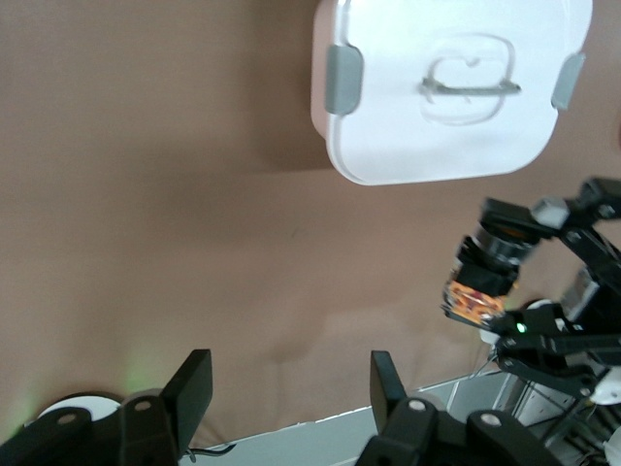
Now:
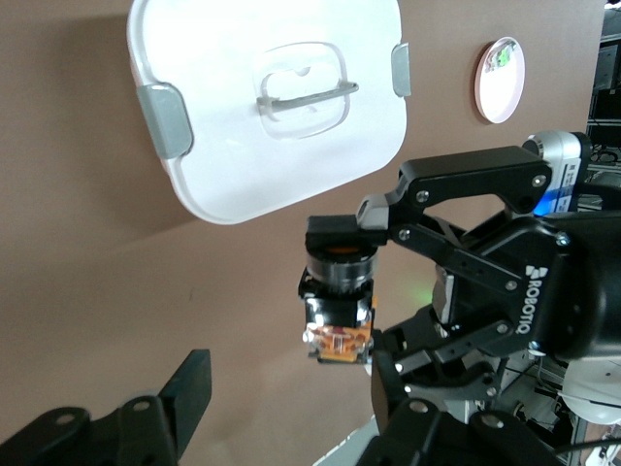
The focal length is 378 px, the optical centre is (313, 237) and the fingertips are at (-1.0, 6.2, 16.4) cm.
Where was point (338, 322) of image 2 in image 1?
[480, 288]
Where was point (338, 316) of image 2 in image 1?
[482, 283]
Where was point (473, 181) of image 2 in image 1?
out of view
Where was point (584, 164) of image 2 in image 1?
out of view
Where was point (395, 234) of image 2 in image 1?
[564, 234]
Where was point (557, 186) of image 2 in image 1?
out of view
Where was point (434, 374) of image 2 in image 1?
[536, 360]
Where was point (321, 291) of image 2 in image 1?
[477, 259]
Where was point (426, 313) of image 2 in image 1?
[550, 308]
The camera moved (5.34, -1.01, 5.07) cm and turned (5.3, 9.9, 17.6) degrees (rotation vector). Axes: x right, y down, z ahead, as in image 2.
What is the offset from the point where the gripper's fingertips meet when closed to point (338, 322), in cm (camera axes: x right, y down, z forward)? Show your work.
In image 1: (480, 288)
Lens distortion: small
Without the rotation = (480, 288) rotated by (-5.3, -9.9, -17.6) degrees = (421, 278)
Parallax in x = 421 - 338 = 83 px
Pixels from centre = 421 - 313 = 108 px
Depth = (focal length * move right - pixels from centre * move ahead) / parallax = (378 * 5.34 - 108 * 5.07) / 83 = (2018.52 - 547.56) / 83 = 1470.96 / 83 = 17.7 cm
Right of the camera = (x - centre x) * depth / focal length = (338 - 313) * 17.7 / 378 = 1.2 cm
Down from the camera = (y - centre y) * depth / focal length = (322 - 237) * 17.7 / 378 = 4.0 cm
From the fingertips = (right, down, depth) - fingertips = (1.2, 4.0, 17.7) - (-1.0, 6.2, 16.4) = (2.2, -2.2, 1.3) cm
Between the fingers? no
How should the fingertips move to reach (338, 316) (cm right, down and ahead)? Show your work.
In image 1: (482, 283)
Lens distortion: small
Without the rotation = (482, 283) rotated by (-5.3, -9.9, -17.6) degrees = (421, 273)
Parallax in x = 421 - 338 = 83 px
Pixels from centre = 421 - 313 = 108 px
Depth = (focal length * move right - pixels from centre * move ahead) / parallax = (378 * 5.34 - 108 * 5.07) / 83 = (2018.52 - 547.56) / 83 = 1470.96 / 83 = 17.7 cm
Right of the camera = (x - centre x) * depth / focal length = (338 - 313) * 17.7 / 378 = 1.2 cm
Down from the camera = (y - centre y) * depth / focal length = (316 - 237) * 17.7 / 378 = 3.7 cm
From the fingertips = (right, down, depth) - fingertips = (1.2, 3.7, 17.7) - (-1.0, 6.2, 16.4) = (2.2, -2.5, 1.3) cm
Between the fingers? no
